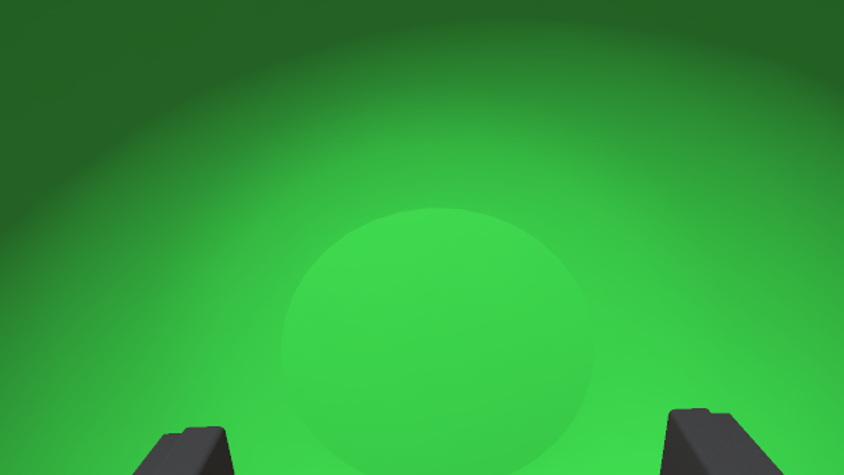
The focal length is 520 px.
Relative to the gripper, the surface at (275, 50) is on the left.
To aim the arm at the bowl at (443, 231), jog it 0 millimetres to the left and 29 millimetres up.
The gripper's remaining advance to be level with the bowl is 42 millimetres.
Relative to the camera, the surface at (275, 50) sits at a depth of 88 millimetres.
